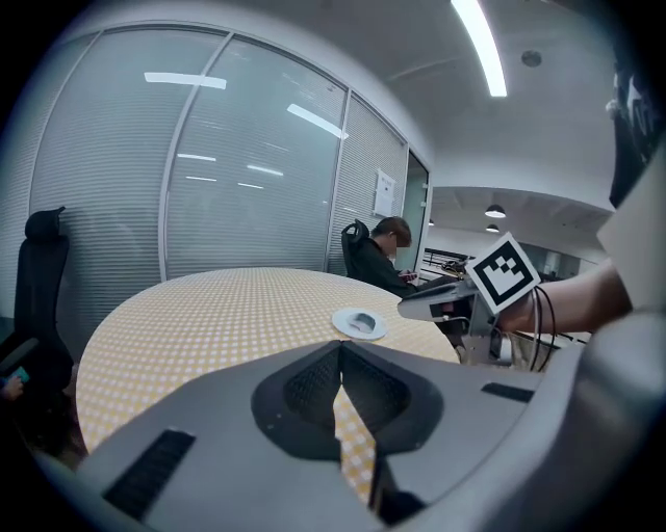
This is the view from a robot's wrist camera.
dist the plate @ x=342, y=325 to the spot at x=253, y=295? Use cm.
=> approximately 32.3 cm
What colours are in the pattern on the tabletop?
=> Yellow and white
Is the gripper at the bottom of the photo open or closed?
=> Mostly closed, with the tips together
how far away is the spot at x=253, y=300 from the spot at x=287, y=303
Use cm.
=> approximately 11.1 cm
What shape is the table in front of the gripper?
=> The table has a rounded shape.
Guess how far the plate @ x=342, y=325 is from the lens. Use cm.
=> approximately 37.9 cm
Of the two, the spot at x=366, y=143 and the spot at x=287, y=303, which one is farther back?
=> the spot at x=366, y=143
